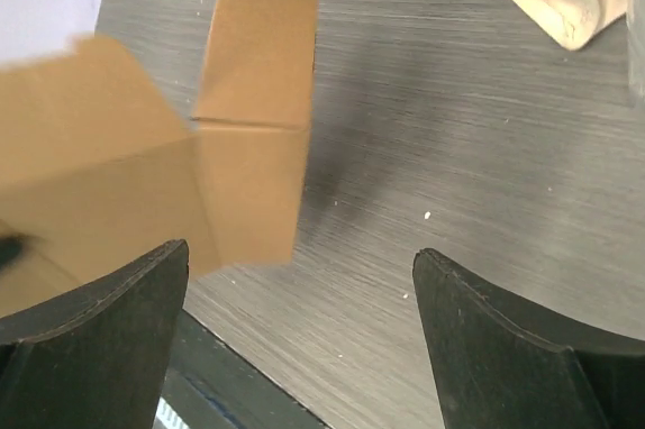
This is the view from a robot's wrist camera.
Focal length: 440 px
Horizontally in the image, the box near <87, 166> is, relative to the bottle, to the left.
Vertical direction in the photo, the box near <87, 166> to the bottle: up.
